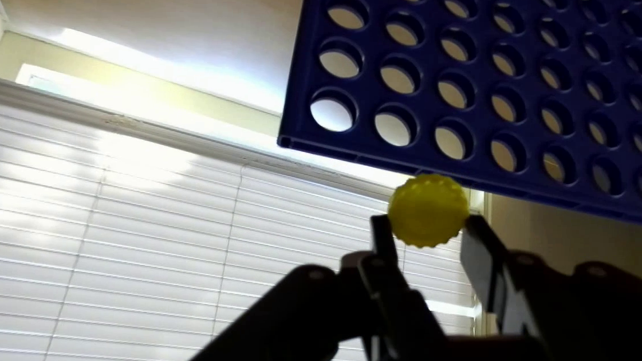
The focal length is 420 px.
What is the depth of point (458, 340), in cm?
9.6
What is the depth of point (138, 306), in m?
0.603
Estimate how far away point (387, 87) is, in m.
0.229
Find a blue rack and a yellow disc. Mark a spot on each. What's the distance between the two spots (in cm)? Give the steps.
Blue rack: pixel (500, 91), depth ≈ 25.6 cm
Yellow disc: pixel (428, 202), depth ≈ 15.9 cm
Gap across the image ≈ 8.9 cm
Depth gap = 25.6 - 15.9 = 9.7 cm
Total distance = √(gap across the image² + depth gap²) = √(8.9² + 9.7²) = 13.2 cm
